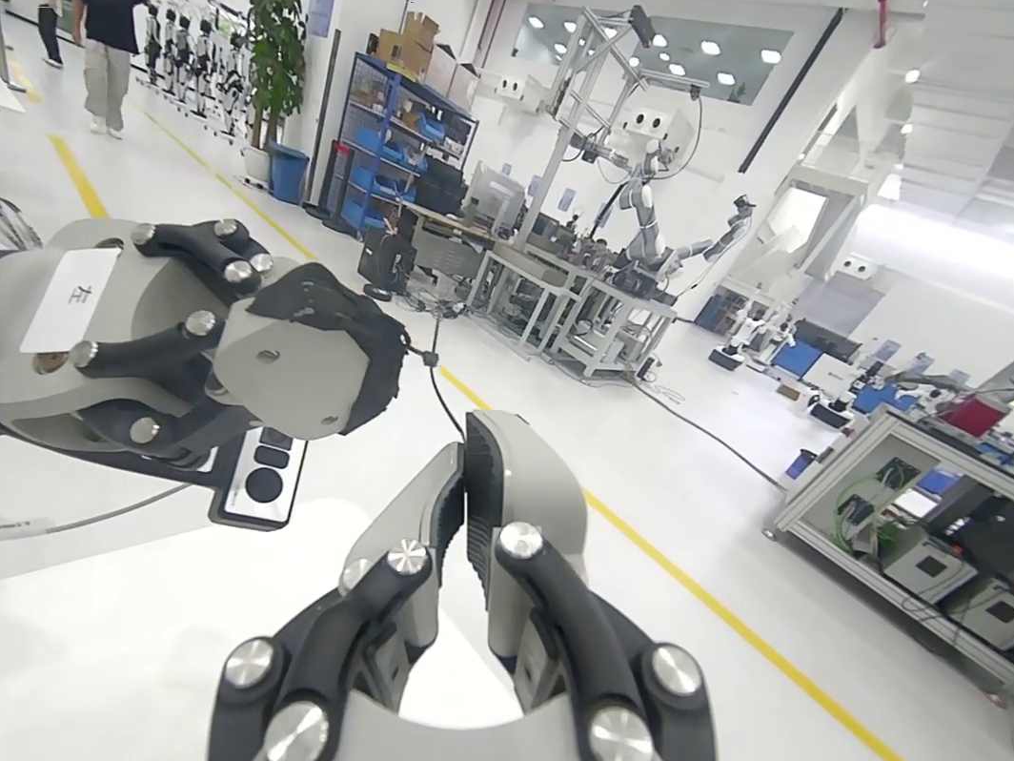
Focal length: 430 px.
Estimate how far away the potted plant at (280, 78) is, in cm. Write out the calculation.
Physical size ≈ 53.9 cm
Edges: (250, 78), (303, 79)
Apparent size = √((303 − 250)² + (79 − 78)²) = 53 px
Depth = focal length × physical size / apparent size = 430 × 53.9 / 53 = 437.3 cm
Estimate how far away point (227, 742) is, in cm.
6.0
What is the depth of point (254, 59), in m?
4.321
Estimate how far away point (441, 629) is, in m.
0.492
